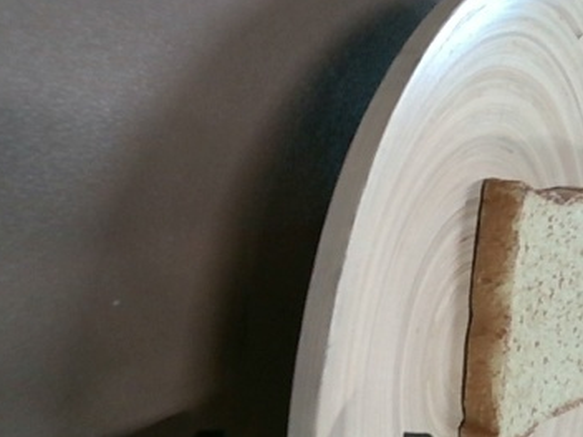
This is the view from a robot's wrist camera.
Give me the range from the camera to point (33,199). 13.6cm.
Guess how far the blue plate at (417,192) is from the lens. This image doesn't seem to have a blue plate in it.
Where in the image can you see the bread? (554,298)
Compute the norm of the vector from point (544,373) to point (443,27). They're about 18.3cm apart.
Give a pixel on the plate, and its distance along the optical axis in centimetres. (479,177), 25.6cm
